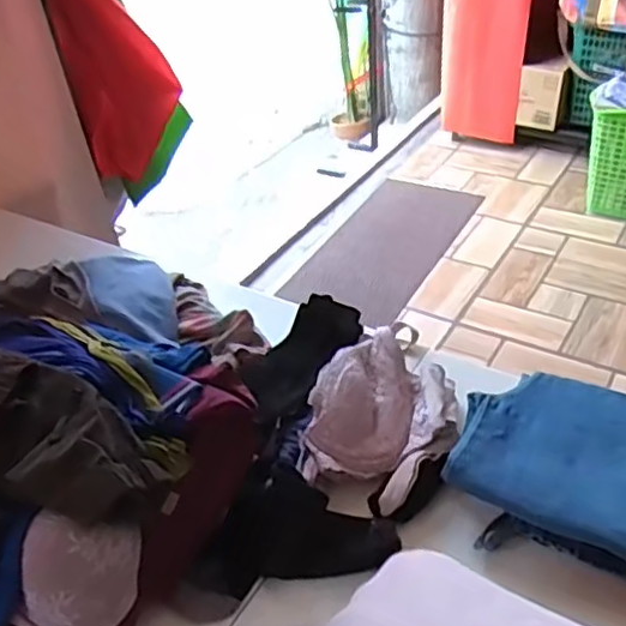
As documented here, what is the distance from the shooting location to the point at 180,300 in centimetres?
101.6

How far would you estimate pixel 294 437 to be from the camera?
788 mm

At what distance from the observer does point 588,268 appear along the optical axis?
7.693 ft

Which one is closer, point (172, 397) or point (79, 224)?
point (172, 397)

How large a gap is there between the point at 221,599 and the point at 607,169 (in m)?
2.22

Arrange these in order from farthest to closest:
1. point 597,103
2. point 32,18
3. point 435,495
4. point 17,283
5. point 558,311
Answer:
1. point 597,103
2. point 558,311
3. point 32,18
4. point 17,283
5. point 435,495

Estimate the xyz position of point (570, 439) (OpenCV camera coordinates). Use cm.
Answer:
(26.6, 13.1, 74.8)

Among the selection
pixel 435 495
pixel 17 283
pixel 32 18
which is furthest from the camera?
pixel 32 18

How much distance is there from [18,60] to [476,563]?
123.1 cm

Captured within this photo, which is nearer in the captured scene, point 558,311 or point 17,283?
point 17,283

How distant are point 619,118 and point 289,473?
2.08 metres

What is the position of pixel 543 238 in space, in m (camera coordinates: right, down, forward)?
(0.797, -0.258, 2.500)

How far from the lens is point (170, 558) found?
68.2 centimetres

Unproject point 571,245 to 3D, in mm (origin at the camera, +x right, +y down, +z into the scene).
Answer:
(871, -228, 2440)

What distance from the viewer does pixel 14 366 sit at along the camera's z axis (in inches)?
26.95

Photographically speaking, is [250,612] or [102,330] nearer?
[250,612]

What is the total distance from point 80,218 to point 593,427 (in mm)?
1194

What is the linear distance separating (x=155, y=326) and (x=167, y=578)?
0.36 meters

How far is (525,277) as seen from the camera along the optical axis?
2327 millimetres

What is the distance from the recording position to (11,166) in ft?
4.64

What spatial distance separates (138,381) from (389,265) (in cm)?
178.7

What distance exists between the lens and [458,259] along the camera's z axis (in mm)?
2433

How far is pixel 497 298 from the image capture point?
2252 millimetres
